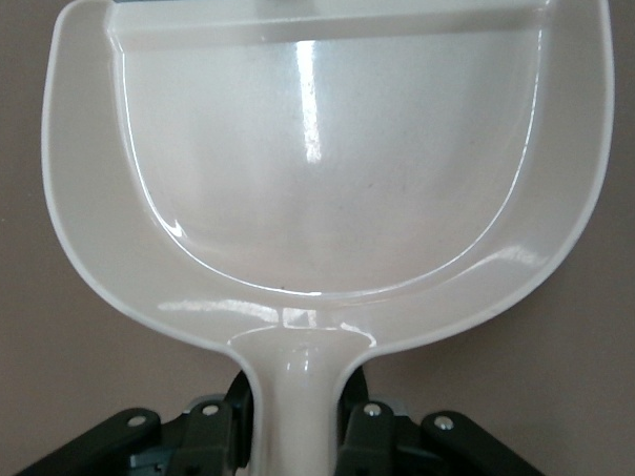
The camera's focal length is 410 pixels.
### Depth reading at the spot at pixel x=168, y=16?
0.206 m

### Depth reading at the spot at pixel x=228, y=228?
0.200 m

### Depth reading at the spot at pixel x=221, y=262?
0.195 m

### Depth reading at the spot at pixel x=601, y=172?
0.157 m

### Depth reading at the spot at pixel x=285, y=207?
0.199 m

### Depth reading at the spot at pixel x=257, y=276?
0.191 m

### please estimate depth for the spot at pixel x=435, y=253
0.189 m

